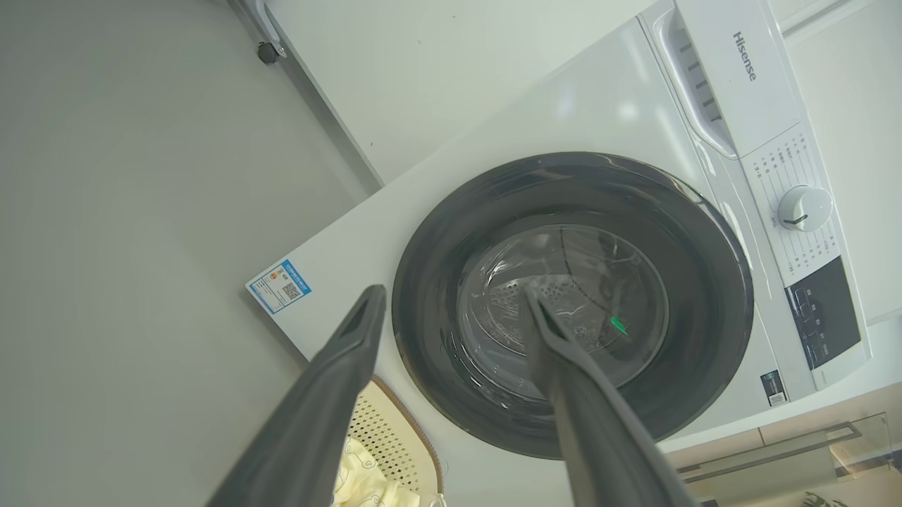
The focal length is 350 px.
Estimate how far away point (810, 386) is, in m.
0.469
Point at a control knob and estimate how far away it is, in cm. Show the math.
Pixel: (802, 208)
Edges: (778, 204), (831, 213)
Span in the image = √((831 - 778)² + (213 - 204)²) = 54 px
True span ≈ 5.9 cm
Depth = focal length · true span / span in the image = 350 · 5.9 / 54 = 38.2 cm
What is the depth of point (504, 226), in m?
0.469
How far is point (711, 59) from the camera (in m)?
0.363
